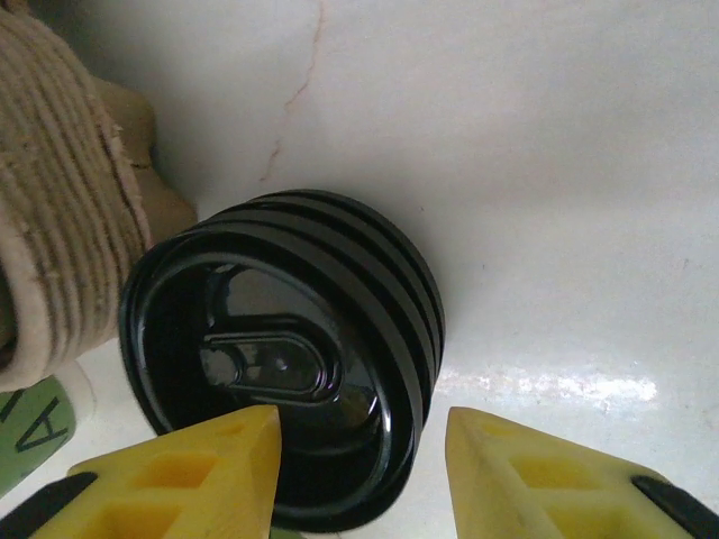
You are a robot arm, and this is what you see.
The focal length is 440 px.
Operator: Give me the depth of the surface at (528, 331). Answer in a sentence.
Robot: From where the picture was taken, the surface at (528, 331) is about 140 millimetres away.
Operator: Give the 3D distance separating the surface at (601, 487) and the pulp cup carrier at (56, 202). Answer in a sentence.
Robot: The distance from the surface at (601, 487) to the pulp cup carrier at (56, 202) is 130 millimetres.
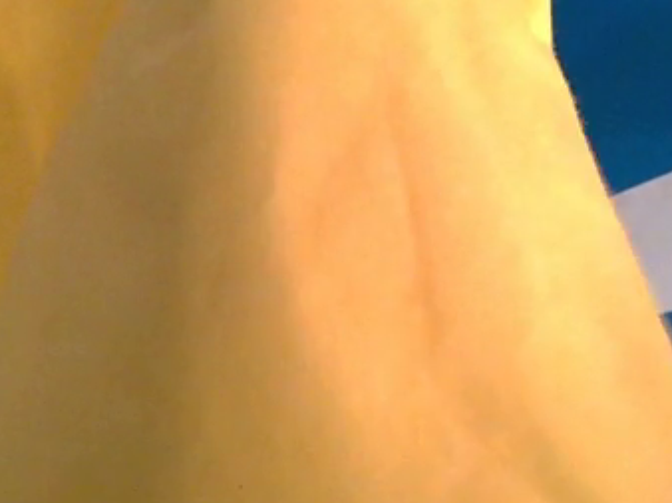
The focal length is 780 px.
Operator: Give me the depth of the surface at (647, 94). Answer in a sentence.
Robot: From where the picture was taken, the surface at (647, 94) is about 678 millimetres away.
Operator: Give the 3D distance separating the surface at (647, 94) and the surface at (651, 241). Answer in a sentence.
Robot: The distance from the surface at (647, 94) to the surface at (651, 241) is 138 millimetres.
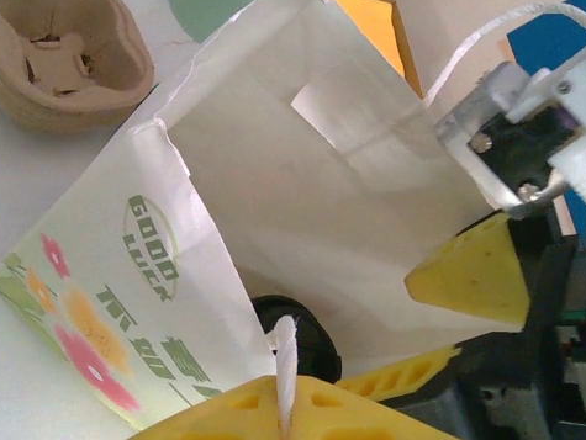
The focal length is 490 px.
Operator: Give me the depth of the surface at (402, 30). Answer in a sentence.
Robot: From where the picture was taken, the surface at (402, 30) is about 695 millimetres away.
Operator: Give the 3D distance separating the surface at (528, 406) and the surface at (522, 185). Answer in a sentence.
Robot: The distance from the surface at (528, 406) to the surface at (522, 185) is 62 millimetres.
